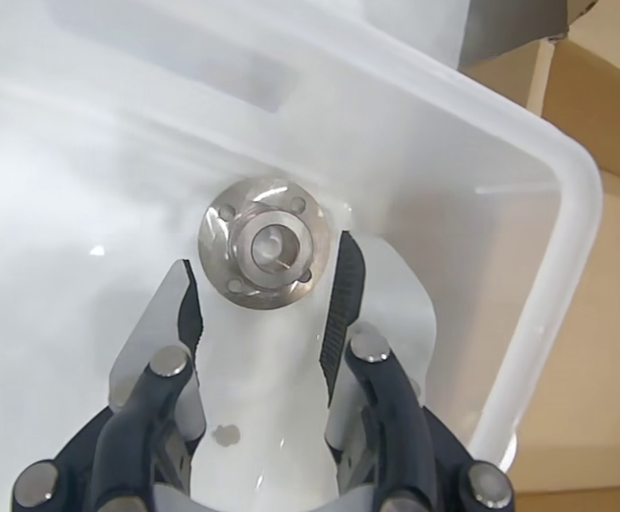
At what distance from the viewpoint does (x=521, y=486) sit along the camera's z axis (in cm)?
25.2

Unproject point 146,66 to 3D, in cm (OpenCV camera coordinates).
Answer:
(-6.7, -7.6, 14.6)

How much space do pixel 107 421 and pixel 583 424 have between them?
0.30 meters

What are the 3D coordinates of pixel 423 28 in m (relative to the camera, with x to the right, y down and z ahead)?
(0.054, -0.108, 0.180)

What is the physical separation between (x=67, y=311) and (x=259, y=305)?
8.1 cm

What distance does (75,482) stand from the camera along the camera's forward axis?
0.07 metres

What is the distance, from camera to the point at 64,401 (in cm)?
15.8

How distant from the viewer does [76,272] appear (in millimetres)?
151

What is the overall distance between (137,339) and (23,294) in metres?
0.10

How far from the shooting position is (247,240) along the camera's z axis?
0.15 m

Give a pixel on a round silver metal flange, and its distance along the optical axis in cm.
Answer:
(262,252), 15.6 cm

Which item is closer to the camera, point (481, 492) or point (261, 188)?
point (481, 492)

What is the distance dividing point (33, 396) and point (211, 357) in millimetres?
77

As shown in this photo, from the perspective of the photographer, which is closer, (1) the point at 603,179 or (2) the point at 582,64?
(2) the point at 582,64

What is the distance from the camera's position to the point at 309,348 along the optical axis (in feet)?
0.62

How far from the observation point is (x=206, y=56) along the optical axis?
0.478ft

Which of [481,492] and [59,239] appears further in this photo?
[59,239]

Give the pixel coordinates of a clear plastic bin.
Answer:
(573, 170)

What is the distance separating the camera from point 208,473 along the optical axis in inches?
7.27
